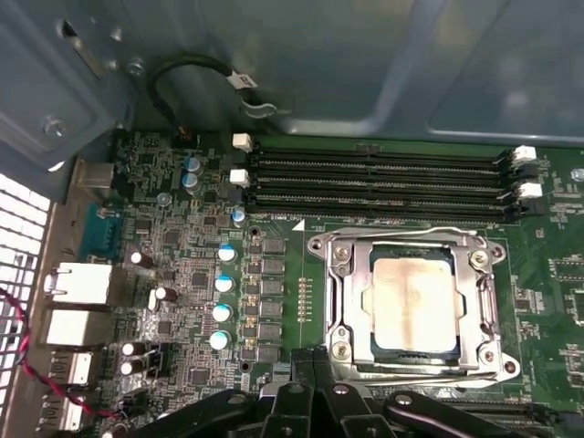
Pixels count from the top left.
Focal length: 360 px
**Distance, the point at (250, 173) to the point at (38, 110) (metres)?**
It's about 0.091 m.

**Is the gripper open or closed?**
The gripper looks closed.

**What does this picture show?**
It shows the inside of a computer case, with a green circuit board, a processor in its socket, memory slots and a black gripper at the bottom edge.

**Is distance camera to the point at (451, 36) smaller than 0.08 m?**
Nope.

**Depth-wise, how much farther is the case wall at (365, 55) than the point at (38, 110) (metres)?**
Roughly 0.027 m farther from the camera.

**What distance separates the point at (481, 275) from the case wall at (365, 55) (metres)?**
0.119 m or so.

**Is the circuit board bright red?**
No, it's green.

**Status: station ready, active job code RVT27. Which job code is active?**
RVT27

